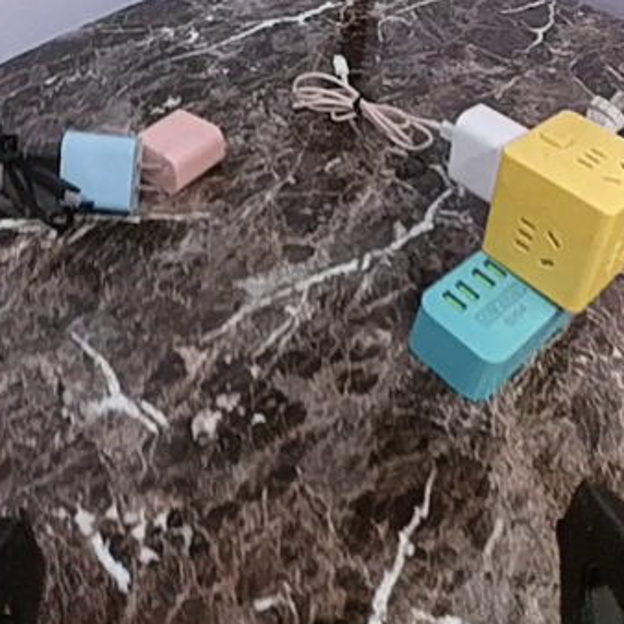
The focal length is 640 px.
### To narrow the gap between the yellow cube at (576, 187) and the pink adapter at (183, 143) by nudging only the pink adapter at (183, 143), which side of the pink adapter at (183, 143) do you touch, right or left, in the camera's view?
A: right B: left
B

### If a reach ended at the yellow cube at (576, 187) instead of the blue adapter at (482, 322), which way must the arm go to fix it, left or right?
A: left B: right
A

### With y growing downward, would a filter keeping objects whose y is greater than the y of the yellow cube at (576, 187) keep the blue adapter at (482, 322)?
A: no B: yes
B

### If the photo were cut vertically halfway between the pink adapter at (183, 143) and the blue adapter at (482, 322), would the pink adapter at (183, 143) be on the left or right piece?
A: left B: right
A

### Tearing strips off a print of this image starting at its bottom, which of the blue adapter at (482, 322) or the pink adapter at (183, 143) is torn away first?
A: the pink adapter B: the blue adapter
B

